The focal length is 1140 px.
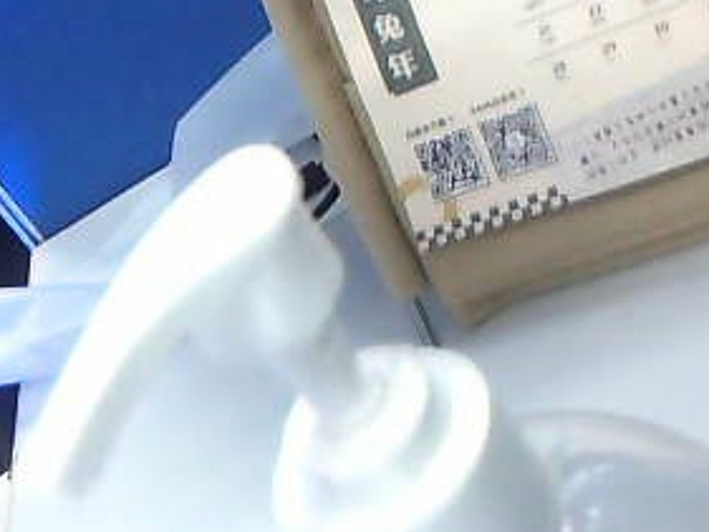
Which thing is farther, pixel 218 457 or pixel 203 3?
pixel 203 3

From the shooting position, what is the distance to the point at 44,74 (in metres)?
0.53

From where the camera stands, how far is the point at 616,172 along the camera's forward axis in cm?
31.9

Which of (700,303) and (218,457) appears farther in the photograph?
(218,457)

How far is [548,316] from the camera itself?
0.34m

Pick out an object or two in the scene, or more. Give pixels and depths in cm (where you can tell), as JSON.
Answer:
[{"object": "clear bottle", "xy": [639, 518]}, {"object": "white switch", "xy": [223, 329], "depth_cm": 11.8}]

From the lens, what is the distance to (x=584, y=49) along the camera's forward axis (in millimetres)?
311

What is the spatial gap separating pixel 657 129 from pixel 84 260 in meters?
0.29

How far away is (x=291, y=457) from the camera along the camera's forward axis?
0.463 ft

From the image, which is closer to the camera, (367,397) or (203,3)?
(367,397)

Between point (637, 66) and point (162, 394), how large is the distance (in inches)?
8.19

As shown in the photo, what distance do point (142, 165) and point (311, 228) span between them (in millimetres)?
448

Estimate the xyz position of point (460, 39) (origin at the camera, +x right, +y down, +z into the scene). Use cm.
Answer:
(3.0, -6.4, 32.2)

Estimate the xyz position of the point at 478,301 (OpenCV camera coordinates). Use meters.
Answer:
(0.038, 0.011, 0.352)

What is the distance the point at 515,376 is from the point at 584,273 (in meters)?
0.04

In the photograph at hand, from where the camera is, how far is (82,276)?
508 mm

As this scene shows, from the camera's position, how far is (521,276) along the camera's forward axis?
1.132 ft

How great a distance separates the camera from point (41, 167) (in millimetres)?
548
